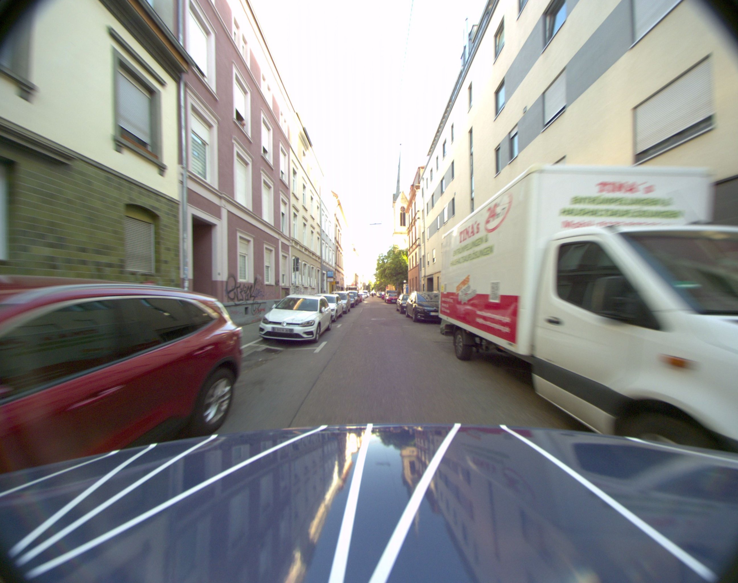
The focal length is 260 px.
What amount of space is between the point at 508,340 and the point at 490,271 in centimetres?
124

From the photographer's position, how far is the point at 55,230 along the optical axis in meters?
4.64

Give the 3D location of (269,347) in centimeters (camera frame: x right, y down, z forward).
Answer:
(-306, 161, 788)

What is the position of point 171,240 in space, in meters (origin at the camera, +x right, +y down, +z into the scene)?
(-5.61, -1.52, 7.32)

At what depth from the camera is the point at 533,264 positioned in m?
3.10

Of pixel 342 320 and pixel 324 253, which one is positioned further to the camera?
pixel 324 253

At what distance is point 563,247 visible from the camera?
9.88ft

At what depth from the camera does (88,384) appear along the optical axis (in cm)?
168

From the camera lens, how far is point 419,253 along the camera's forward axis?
34.7m

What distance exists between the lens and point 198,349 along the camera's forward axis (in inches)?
109

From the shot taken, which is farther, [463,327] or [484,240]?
[463,327]

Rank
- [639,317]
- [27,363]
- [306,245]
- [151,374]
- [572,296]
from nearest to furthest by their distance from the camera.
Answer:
[27,363] → [639,317] → [151,374] → [572,296] → [306,245]

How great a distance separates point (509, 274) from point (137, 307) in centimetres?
418

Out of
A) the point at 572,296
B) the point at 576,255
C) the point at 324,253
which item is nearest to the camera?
the point at 576,255

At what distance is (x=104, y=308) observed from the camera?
2.01 metres

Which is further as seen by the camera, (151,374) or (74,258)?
(74,258)

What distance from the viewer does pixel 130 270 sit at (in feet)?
20.6

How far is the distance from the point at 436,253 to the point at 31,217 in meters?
24.5

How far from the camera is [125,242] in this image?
621 centimetres

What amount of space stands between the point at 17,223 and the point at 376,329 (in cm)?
964

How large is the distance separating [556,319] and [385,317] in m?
13.9

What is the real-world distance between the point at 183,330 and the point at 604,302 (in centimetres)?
390

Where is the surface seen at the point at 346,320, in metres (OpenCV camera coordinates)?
(-1.42, 1.55, 15.63)
